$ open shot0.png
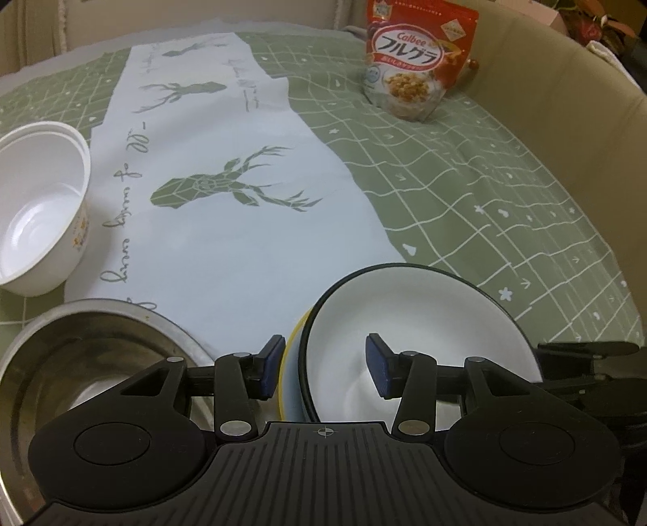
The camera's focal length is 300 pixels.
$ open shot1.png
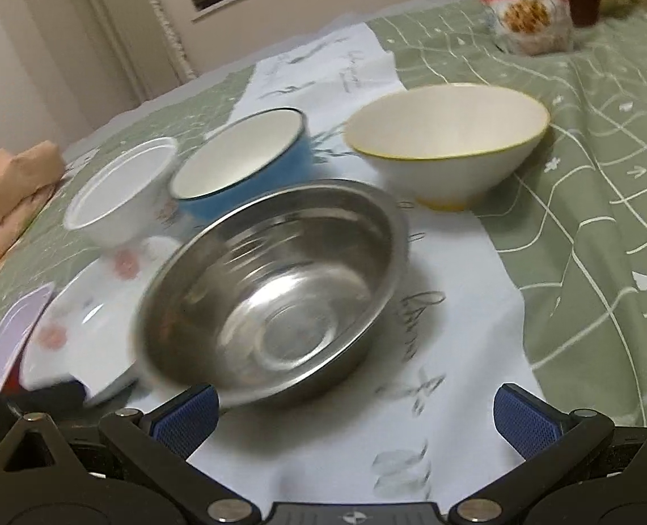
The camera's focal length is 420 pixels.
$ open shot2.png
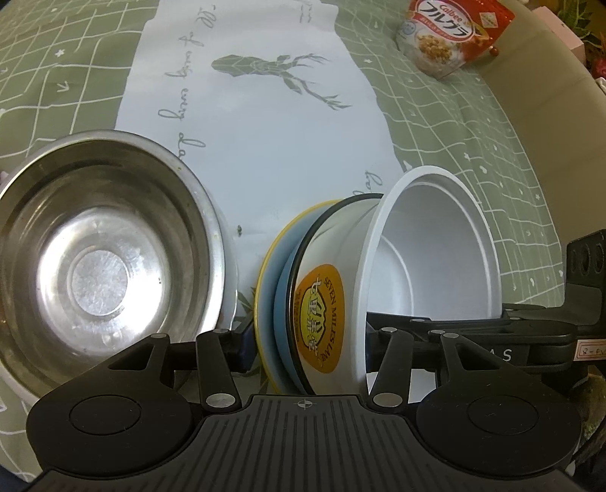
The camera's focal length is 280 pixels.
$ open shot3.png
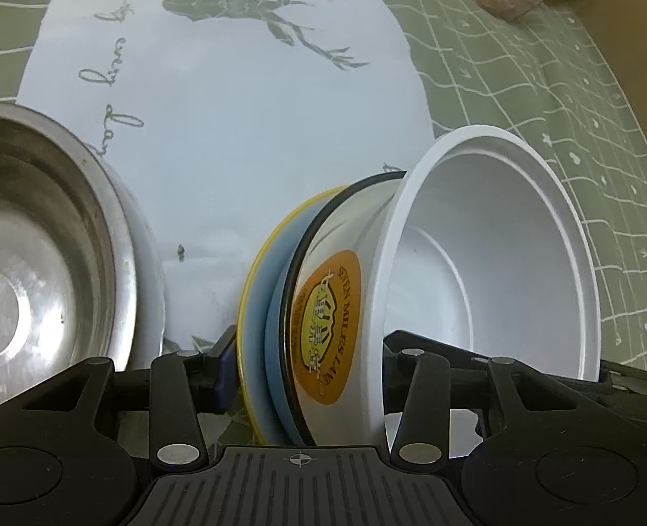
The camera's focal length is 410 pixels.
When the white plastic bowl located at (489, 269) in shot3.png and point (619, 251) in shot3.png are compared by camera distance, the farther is point (619, 251) in shot3.png.
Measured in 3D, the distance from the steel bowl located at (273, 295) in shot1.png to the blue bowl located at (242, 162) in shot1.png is 19 cm.
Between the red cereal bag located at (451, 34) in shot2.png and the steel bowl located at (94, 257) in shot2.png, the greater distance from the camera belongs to the red cereal bag.
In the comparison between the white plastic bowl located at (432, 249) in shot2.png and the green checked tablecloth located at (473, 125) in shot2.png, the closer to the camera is the white plastic bowl.
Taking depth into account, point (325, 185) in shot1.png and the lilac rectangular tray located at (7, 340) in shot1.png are 42 cm apart.
